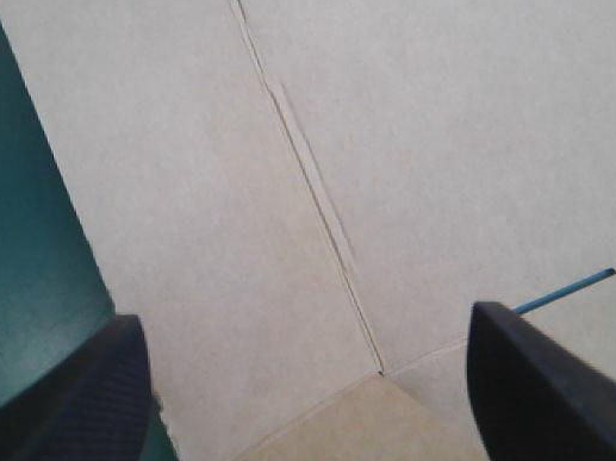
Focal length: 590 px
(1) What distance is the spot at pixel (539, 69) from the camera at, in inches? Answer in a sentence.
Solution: Seen from the camera, the spot at pixel (539, 69) lies at a depth of 11.0 in.
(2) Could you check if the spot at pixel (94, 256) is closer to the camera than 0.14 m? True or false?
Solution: false
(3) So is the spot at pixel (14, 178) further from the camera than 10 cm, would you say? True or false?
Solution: true
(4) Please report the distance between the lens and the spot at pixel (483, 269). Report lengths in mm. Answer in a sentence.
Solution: The z-distance from the camera to the spot at pixel (483, 269) is 280 mm.
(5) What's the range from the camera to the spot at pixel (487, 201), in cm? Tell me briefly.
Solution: The depth of the spot at pixel (487, 201) is 28.0 cm.
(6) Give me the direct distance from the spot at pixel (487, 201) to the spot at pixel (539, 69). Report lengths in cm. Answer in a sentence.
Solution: The segment joining the spot at pixel (487, 201) and the spot at pixel (539, 69) has a length of 6.8 cm.
